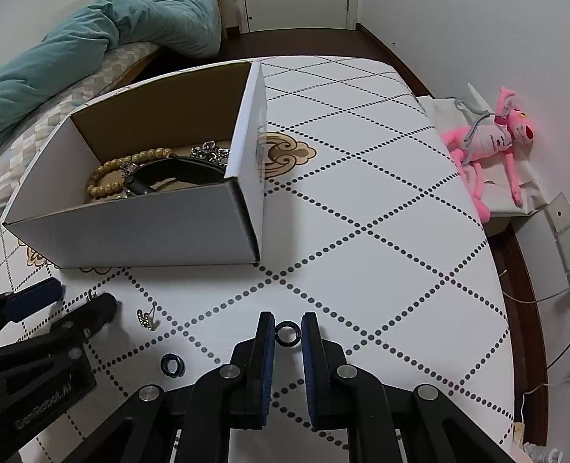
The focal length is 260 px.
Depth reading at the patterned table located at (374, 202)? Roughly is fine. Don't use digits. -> seventeen centimetres
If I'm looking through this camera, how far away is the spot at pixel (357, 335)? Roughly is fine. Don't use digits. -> thirteen centimetres
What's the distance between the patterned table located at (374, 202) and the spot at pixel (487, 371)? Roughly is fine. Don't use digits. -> fourteen centimetres
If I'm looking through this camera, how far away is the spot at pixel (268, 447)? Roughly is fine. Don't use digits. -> ten centimetres
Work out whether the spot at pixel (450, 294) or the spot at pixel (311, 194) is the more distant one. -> the spot at pixel (311, 194)
